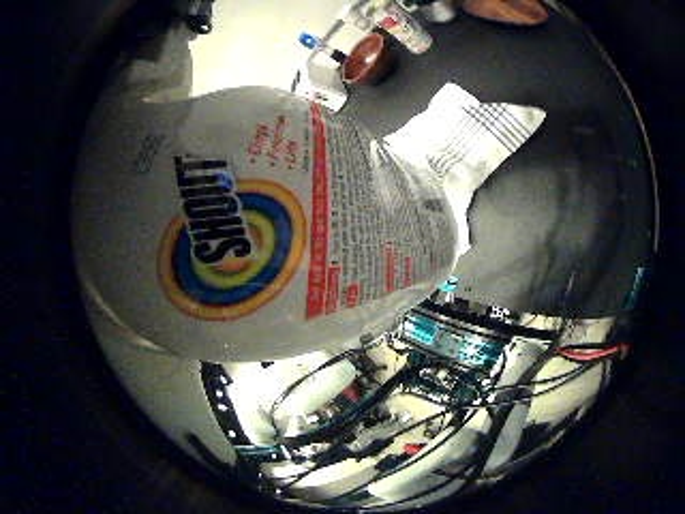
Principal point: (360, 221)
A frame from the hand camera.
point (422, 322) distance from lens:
0.425 meters
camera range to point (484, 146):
0.221 meters
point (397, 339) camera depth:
0.477 meters
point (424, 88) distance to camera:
0.312 meters
